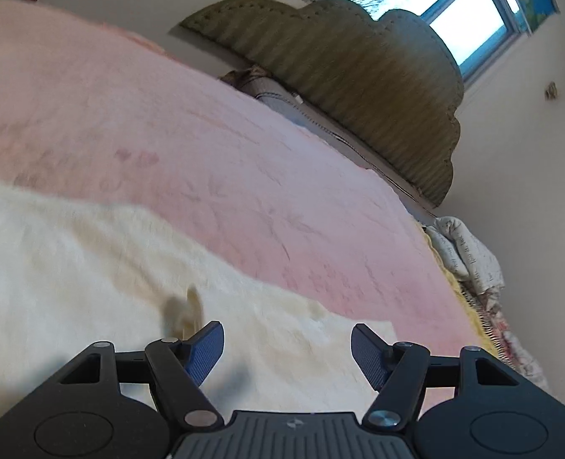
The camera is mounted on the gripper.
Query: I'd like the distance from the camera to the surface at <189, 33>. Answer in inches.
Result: Around 46.0in
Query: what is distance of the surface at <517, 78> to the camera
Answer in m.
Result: Around 1.625m
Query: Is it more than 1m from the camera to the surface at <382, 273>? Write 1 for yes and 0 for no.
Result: 0
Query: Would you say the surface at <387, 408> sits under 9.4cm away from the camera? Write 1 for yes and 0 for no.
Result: 1
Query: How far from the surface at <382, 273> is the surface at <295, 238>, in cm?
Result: Around 19.0cm
